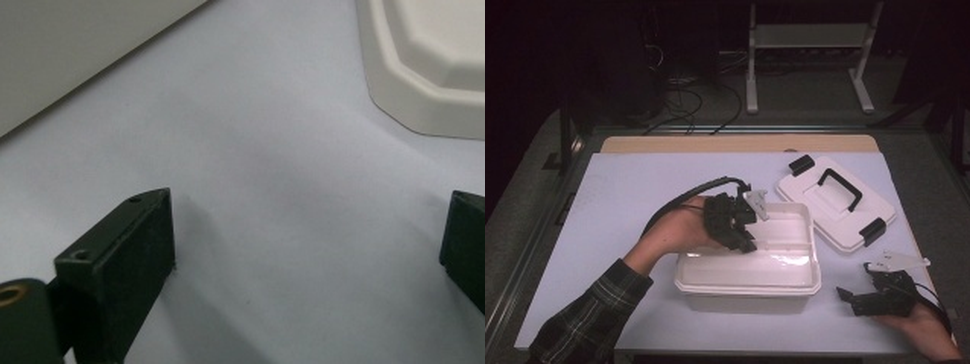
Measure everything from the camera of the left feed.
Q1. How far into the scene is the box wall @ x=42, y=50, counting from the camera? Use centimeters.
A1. 11.8 cm

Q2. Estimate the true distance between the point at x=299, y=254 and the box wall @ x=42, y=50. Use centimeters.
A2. 10.8 cm

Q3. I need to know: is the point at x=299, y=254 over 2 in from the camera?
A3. yes

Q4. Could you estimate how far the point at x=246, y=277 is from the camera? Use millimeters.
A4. 98 mm

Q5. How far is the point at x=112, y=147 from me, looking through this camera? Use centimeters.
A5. 12.5 cm

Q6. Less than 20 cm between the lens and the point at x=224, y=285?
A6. yes

